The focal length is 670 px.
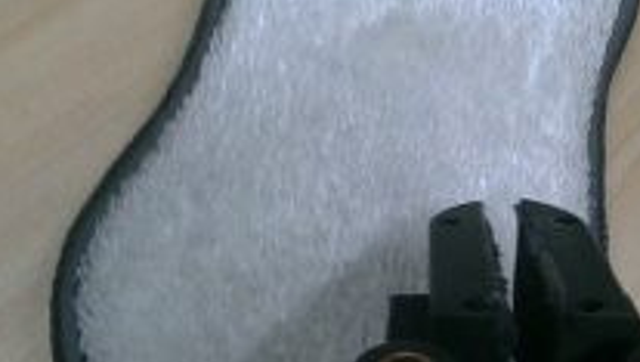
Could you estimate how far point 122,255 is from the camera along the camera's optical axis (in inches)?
5.22

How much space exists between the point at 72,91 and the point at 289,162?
0.05 metres

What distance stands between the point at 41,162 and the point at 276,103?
0.05 metres

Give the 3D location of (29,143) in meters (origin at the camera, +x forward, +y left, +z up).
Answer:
(0.145, 0.056, 0.007)

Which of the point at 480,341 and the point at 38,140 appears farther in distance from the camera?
the point at 38,140

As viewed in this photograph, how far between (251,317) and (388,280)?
0.086ft

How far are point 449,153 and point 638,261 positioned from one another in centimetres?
4.8

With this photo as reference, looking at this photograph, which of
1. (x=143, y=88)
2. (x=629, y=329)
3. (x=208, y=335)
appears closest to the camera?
(x=629, y=329)

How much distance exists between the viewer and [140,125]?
147mm

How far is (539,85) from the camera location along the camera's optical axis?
149 millimetres

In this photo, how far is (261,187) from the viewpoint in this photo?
138 mm

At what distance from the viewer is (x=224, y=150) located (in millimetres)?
141

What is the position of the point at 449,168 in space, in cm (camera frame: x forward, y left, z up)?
(13.6, -2.7, 0.3)

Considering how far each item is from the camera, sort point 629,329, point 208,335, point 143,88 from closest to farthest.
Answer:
point 629,329, point 208,335, point 143,88

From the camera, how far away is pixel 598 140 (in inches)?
5.68

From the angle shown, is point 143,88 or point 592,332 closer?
point 592,332

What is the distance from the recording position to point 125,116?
148 millimetres

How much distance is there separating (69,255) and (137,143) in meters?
0.03

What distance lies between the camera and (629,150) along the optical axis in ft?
0.49

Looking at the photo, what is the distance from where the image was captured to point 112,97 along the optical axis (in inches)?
5.88

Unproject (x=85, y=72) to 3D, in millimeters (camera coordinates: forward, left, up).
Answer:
(151, 47, 22)

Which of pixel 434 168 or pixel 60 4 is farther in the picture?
pixel 60 4
